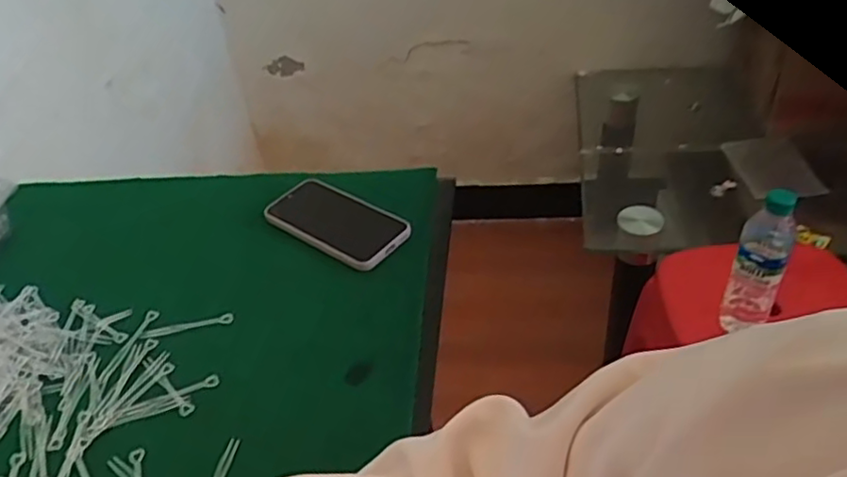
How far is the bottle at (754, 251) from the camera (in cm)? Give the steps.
Edge pixels: (783, 189), (736, 330)
Actual size across the view ≈ 19.2 cm
Size in pixels = sqrt((783 - 736)^2 + (330 - 189)^2) = 149 px
Focal length ≈ 690 px
Depth = focal length * actual size / size in pixels = 690 * 19.2 / 149 = 88.9 cm
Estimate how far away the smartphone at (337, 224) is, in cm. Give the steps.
Edge pixels: (282, 195), (394, 251)
Actual size across the view ≈ 13.5 cm
Size in pixels = sqrt((394 - 282)^2 + (251 - 195)^2) = 125 px
Depth = focal length * actual size / size in pixels = 690 * 13.5 / 125 = 74.5 cm
